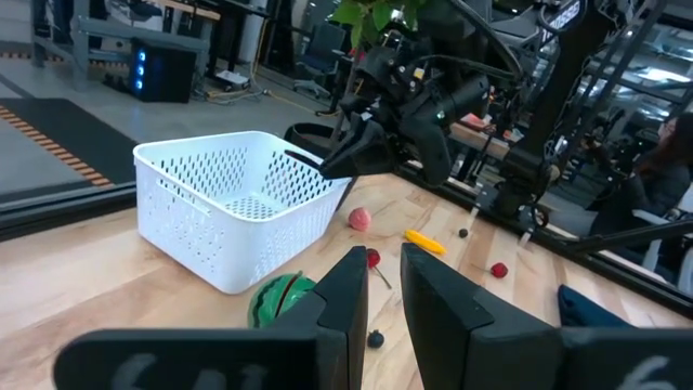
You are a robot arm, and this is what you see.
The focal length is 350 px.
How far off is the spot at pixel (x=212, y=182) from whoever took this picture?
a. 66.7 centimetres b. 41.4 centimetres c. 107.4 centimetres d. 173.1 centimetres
b
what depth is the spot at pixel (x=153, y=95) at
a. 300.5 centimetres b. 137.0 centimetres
a
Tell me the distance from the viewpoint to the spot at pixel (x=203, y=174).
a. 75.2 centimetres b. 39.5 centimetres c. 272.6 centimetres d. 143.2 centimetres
b
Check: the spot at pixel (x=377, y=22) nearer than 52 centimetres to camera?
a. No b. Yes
b
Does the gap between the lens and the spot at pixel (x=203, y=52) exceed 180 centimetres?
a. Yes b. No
a
